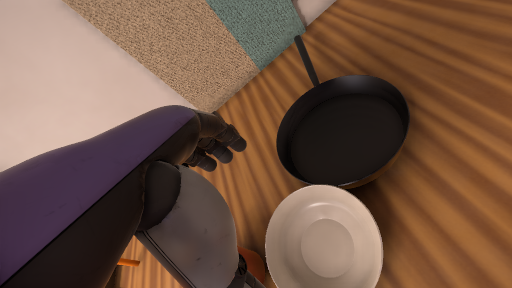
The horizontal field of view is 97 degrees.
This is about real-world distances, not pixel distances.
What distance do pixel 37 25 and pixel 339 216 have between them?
815mm

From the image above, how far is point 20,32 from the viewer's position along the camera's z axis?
55.1cm

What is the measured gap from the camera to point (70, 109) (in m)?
0.70

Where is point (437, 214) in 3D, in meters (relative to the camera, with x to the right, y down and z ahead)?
(0.268, 0.104, 0.333)

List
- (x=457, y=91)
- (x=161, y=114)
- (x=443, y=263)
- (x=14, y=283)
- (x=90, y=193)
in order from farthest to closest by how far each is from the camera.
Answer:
(x=457, y=91) > (x=443, y=263) > (x=161, y=114) > (x=90, y=193) > (x=14, y=283)

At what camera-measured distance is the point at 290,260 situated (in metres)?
0.41

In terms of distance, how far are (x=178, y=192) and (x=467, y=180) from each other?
0.41 meters

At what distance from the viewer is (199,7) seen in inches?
24.46

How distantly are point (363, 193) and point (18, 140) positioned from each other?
0.98 m

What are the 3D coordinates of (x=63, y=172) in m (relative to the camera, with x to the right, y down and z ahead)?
(-0.073, 0.011, 0.086)

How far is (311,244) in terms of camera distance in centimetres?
40.7

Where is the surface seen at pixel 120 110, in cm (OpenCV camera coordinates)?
(-44.9, -11.1, 74.8)

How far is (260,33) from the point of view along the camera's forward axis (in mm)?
719

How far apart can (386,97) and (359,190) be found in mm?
199

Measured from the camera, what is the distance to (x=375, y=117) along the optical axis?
1.507ft

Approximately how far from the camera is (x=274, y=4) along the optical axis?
67.8 centimetres

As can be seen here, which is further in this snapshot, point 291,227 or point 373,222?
point 291,227

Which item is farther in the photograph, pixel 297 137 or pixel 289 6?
pixel 289 6

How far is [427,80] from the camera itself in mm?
441

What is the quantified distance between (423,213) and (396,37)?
413 millimetres

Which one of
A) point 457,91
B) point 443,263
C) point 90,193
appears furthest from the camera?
point 457,91

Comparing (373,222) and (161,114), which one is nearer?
(161,114)

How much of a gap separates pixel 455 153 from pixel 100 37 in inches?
32.78
